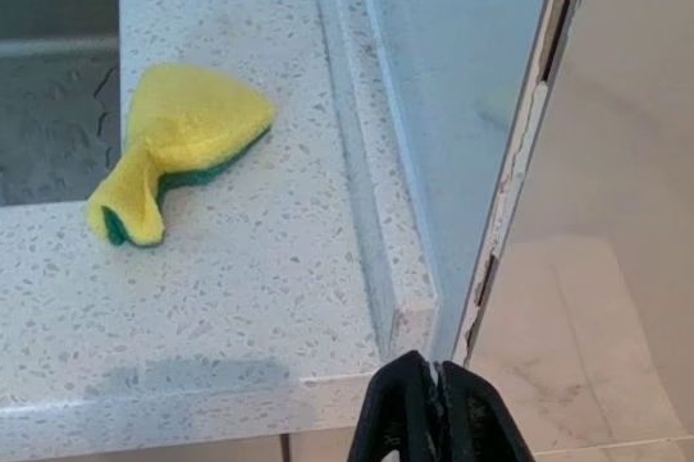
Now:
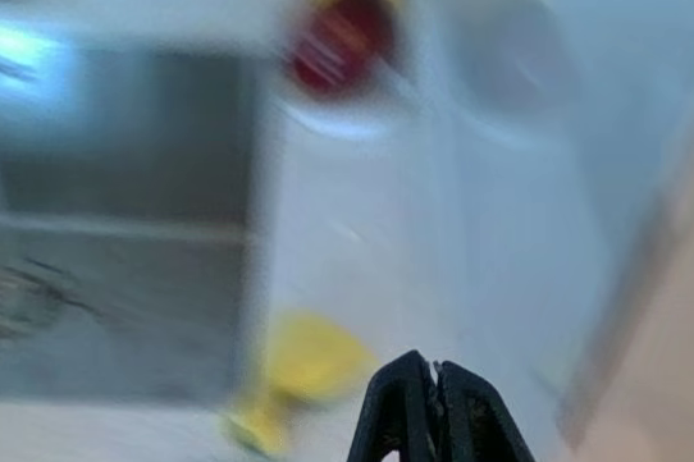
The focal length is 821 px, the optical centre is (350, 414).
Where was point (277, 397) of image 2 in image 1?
[148, 162]
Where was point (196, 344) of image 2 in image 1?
[71, 165]
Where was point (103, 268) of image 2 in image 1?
out of view
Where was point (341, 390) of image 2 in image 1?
[234, 146]
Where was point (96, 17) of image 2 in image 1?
out of view
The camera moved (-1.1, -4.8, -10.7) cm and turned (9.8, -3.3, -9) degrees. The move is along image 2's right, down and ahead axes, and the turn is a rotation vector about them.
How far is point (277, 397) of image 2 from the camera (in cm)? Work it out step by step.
Match in image 1: (148, 162)
Lens distortion: small
With the camera's turn undone = (148, 162) rotated by (-9.8, 3.3, 9) degrees = (233, 288)
Shift in y = 288 - 397 = -109 px
Pixels from centre = 288 - 414 = -126 px
Depth = (focal length × move down - pixels from centre × move ahead) / shift = (821 × (-4.8) - (-126) × (-10.7)) / (-109) = (-3940.8 - 1348.2) / (-109) = -5289 / (-109) = 48.5 cm
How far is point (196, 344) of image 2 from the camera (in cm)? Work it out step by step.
Match in image 1: (71, 165)
Lens distortion: small
With the camera's turn undone = (71, 165) rotated by (-9.8, 3.3, 9) degrees = (162, 280)
Shift in y = 280 - 344 = -64 px
Pixels from centre = 280 - 414 = -134 px
Depth = (focal length × move down - pixels from centre × move ahead) / shift = (821 × (-4.8) - (-134) × (-10.7)) / (-64) = (-3940.8 - 1433.8) / (-64) = -5374.6 / (-64) = 84.0 cm
